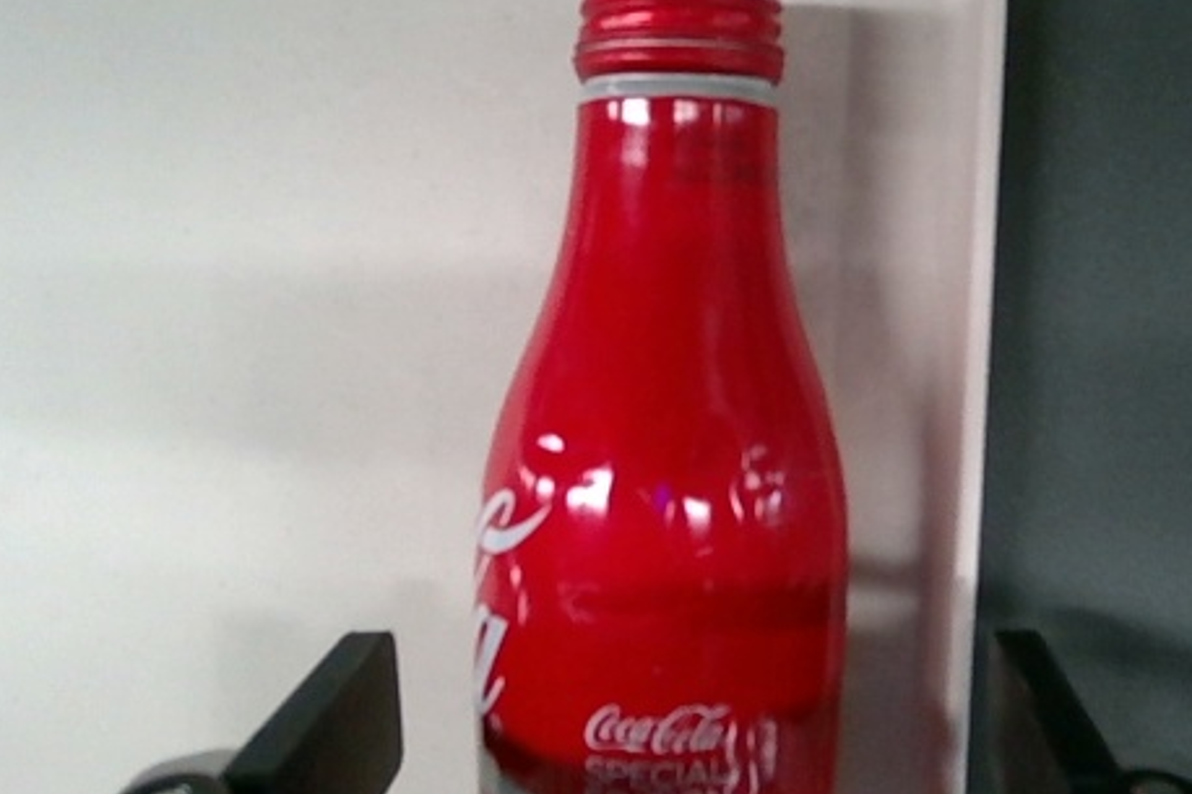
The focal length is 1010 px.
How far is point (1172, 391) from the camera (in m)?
0.172
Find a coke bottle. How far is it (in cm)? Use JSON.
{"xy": [662, 540], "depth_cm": 13.1}
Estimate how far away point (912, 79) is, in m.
0.178
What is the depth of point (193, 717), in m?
0.206
